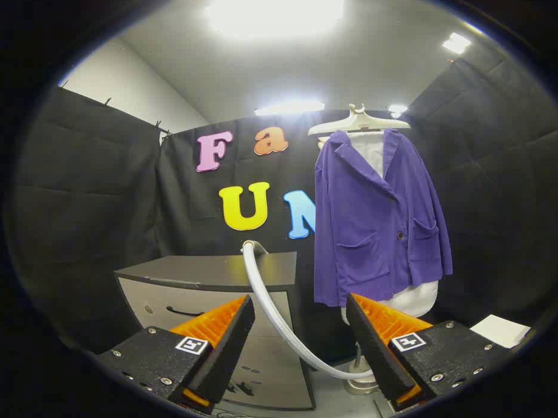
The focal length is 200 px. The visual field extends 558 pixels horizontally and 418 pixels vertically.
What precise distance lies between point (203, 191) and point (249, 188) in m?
0.30

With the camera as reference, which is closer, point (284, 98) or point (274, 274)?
point (274, 274)

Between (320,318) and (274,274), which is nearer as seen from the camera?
(274,274)

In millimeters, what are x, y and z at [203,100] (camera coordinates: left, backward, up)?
(1133, -2287, 1801)

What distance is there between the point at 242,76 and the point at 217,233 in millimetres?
2245

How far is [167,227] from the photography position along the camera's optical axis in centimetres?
110.8

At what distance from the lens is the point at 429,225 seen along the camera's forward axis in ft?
1.51

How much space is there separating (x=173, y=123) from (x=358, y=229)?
86.69 inches

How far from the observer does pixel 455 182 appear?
0.70 m

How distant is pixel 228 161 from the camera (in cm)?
121.9

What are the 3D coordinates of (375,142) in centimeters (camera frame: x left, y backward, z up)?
(-31.0, -55.2, 25.4)

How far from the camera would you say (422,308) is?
0.40 meters

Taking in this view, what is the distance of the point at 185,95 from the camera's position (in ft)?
6.63

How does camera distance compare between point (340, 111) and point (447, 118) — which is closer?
point (447, 118)

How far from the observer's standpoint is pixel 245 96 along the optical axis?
2.41m

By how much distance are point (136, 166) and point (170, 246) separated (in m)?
0.64

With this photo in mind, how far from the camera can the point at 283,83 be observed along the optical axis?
217.2 centimetres
